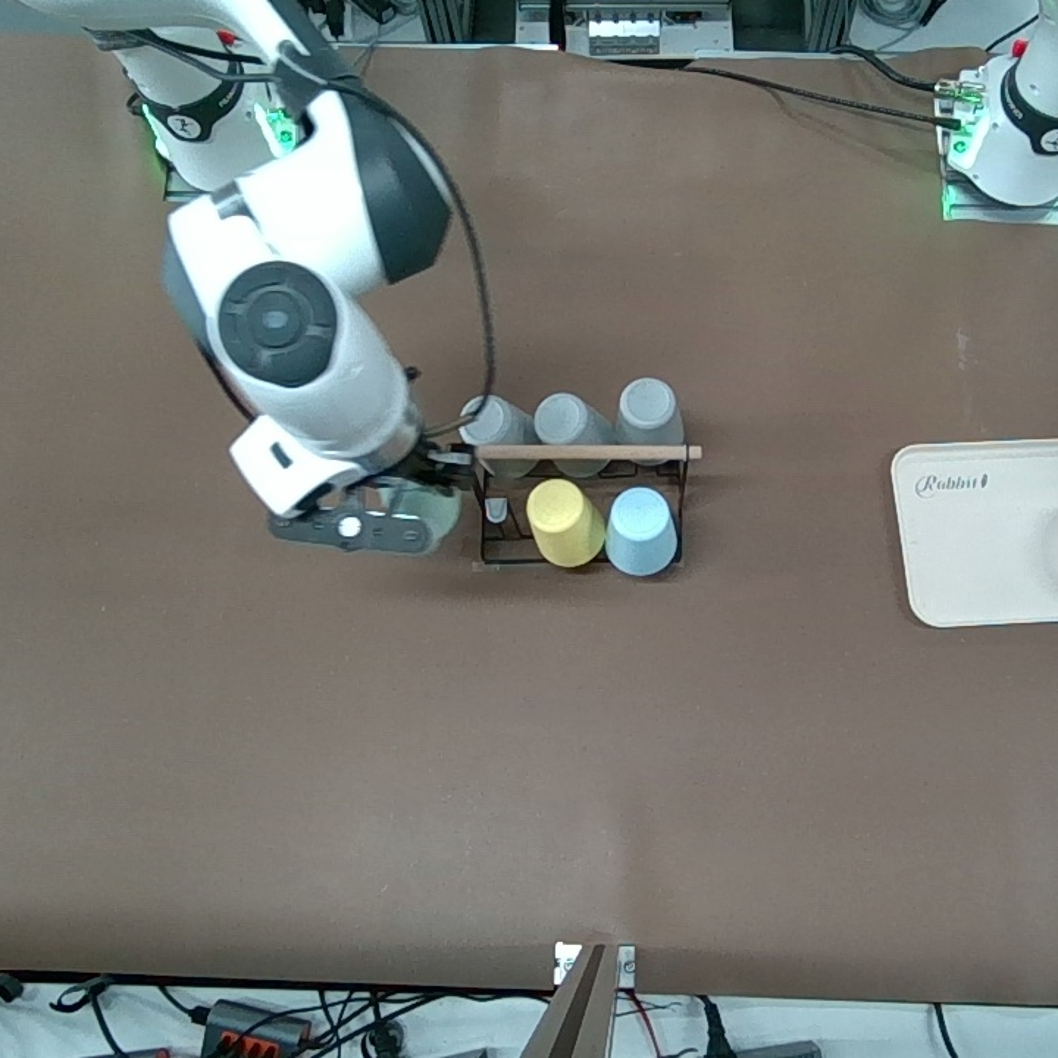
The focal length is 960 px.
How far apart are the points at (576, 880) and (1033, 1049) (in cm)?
48.1
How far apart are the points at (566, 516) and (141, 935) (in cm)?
60.9
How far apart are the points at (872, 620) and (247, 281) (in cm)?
78.4
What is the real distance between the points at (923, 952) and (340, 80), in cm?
93.8
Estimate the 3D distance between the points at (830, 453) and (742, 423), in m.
0.111
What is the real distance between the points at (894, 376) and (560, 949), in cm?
76.5
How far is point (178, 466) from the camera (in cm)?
114.8
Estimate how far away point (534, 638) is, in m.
1.080
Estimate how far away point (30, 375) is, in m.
1.187
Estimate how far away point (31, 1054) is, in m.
0.949
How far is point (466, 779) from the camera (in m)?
1.029
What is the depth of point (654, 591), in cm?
109.5
